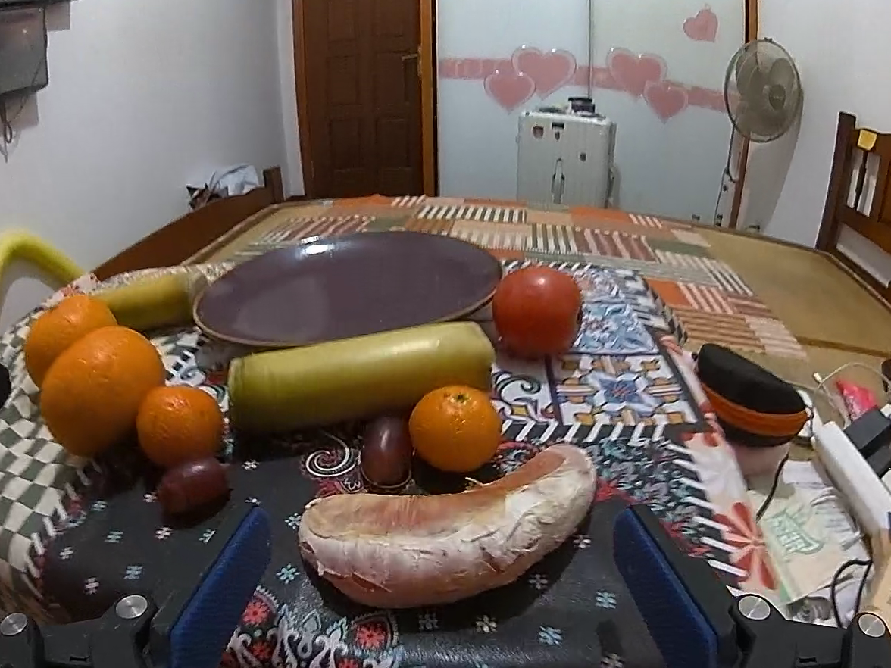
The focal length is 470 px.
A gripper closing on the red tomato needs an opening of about 0.045 metres.
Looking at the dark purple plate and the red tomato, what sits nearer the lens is the red tomato.
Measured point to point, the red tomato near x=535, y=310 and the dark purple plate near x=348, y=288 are 0.138 metres apart.
